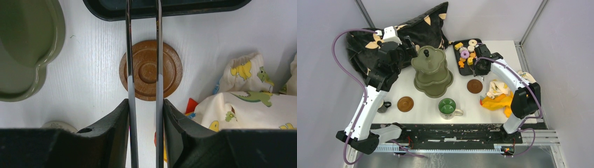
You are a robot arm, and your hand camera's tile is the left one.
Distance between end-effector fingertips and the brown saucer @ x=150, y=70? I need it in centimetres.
Approximately 12.2 cm.
